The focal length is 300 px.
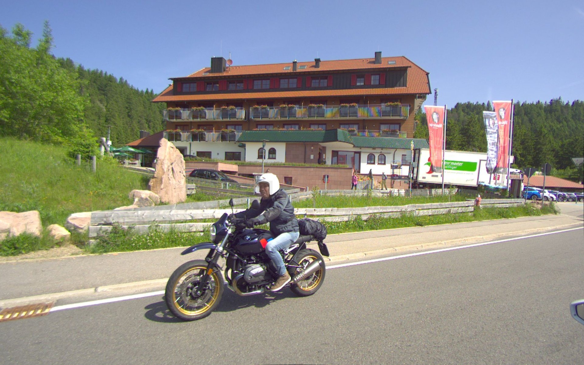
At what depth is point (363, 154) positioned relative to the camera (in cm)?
3543

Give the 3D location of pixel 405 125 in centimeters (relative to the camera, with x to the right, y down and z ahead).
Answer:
(1349, -687, 3636)

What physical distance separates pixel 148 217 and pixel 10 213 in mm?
2664

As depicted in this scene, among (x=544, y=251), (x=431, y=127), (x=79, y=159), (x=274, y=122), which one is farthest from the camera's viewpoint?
(x=274, y=122)

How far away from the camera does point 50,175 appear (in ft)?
30.1

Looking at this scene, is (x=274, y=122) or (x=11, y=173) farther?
(x=274, y=122)

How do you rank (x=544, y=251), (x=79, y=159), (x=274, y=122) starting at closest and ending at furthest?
1. (x=544, y=251)
2. (x=79, y=159)
3. (x=274, y=122)

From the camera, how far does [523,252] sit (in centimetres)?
707

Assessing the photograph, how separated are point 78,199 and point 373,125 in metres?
33.8

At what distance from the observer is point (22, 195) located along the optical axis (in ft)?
25.2

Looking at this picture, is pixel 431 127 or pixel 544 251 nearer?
pixel 544 251

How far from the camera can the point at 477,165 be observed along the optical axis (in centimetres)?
2387

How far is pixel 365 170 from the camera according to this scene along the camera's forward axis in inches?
1397

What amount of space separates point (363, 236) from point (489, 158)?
16.2 meters

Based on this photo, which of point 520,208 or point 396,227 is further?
point 520,208

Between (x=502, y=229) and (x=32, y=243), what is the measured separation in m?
13.1

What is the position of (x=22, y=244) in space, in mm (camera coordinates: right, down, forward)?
(-5183, 1088, 5706)

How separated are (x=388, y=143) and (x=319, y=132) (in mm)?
8822

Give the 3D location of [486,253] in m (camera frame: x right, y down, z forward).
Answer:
(4.43, 1.52, 6.88)

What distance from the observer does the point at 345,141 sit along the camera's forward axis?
32231 millimetres

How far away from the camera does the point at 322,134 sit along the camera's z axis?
1247 inches

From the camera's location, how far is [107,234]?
607cm

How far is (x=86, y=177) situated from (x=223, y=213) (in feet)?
19.1
